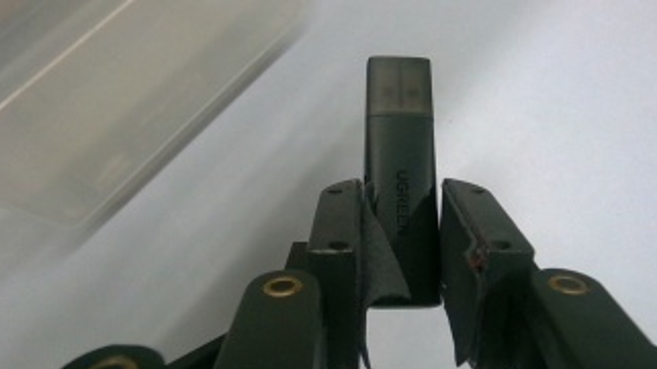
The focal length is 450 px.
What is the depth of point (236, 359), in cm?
6.0
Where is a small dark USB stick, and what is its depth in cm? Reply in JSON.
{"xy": [402, 158], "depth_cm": 9.9}
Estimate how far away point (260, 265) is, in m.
0.164
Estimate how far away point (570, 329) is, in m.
0.066
